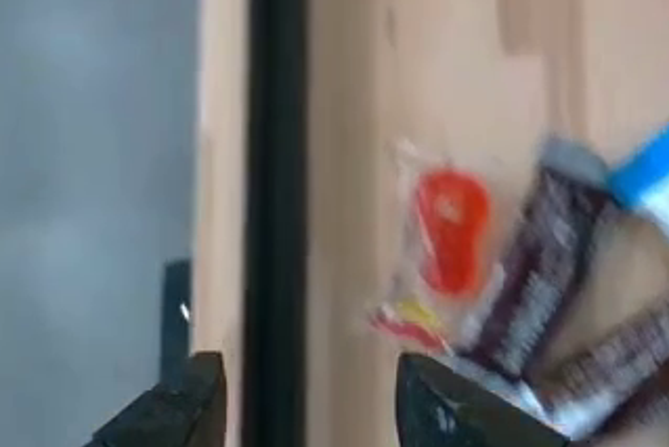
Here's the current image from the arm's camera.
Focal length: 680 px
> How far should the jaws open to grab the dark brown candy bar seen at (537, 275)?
0.025 meters
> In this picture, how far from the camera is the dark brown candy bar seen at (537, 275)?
0.216 meters
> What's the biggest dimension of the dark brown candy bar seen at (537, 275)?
0.078 meters
